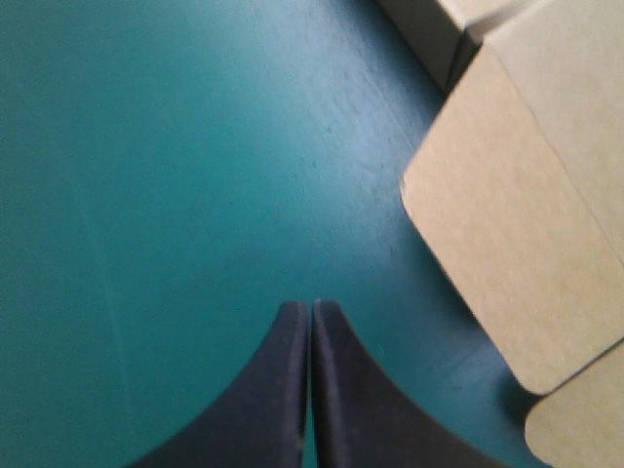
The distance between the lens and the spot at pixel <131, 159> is 359 mm.
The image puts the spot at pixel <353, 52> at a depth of 342 mm.
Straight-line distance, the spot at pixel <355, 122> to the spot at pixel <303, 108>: 38 mm.
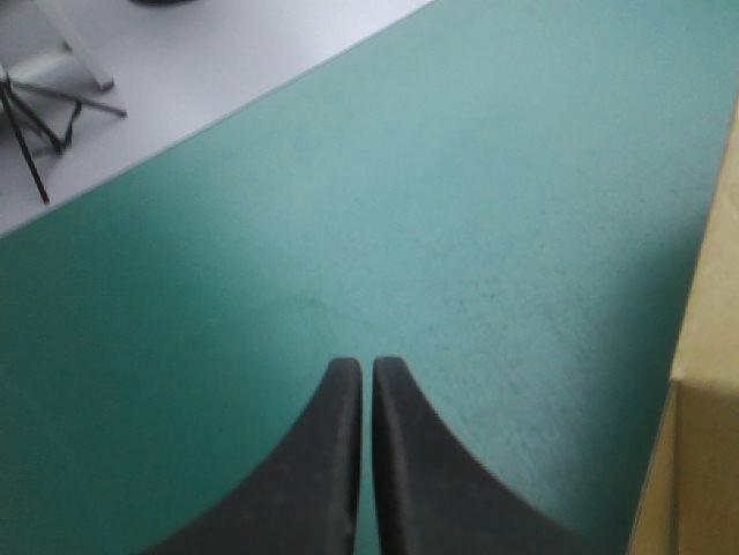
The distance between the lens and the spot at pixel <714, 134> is 431 mm.
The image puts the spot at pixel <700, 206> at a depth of 404 mm.
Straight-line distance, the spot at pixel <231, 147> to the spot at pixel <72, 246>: 153 mm.
